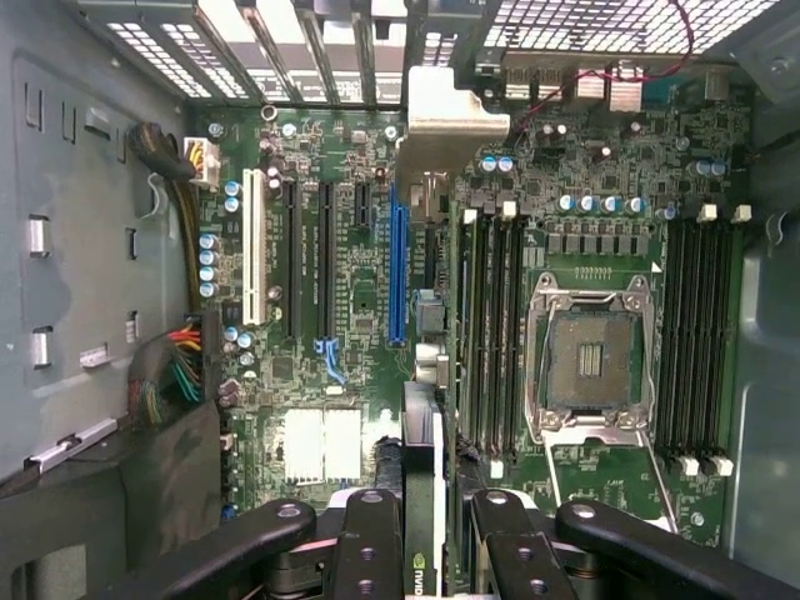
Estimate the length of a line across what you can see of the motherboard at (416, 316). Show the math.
True size ≈ 30.4 cm
Opposite edges: (221, 316), (734, 316)
Size in pixels = 734 - 221 = 513 px
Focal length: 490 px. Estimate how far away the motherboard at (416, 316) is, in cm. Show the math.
Depth = focal length * true size / size in pixels = 490 * 30.4 / 513 = 29.0 cm
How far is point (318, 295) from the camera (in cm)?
28.6
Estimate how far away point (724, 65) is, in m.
0.253
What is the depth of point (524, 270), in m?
0.289
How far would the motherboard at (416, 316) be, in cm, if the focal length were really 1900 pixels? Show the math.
Depth = focal length * true size / size in pixels = 1900 * 30.4 / 513 = 112.6 cm
